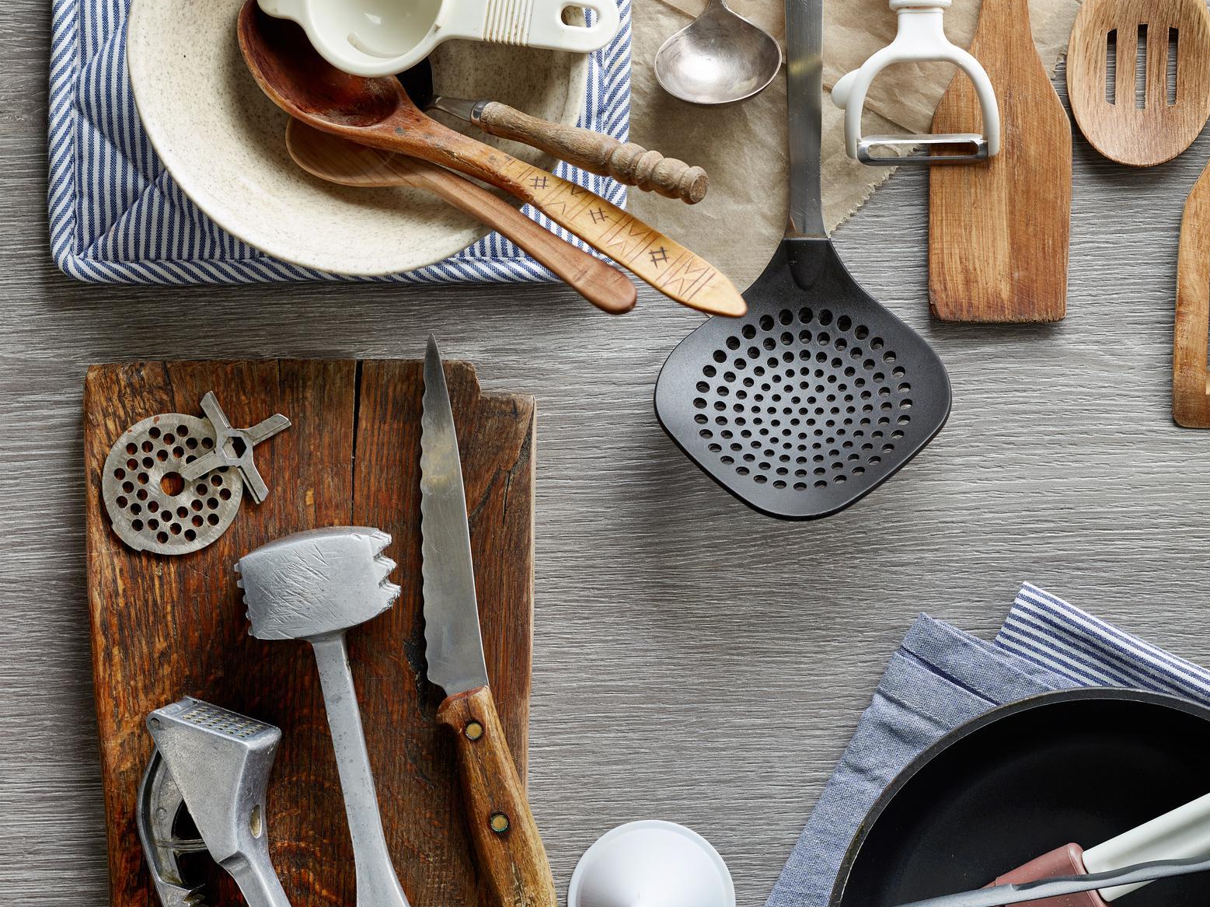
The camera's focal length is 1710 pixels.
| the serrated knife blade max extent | 14 cm |
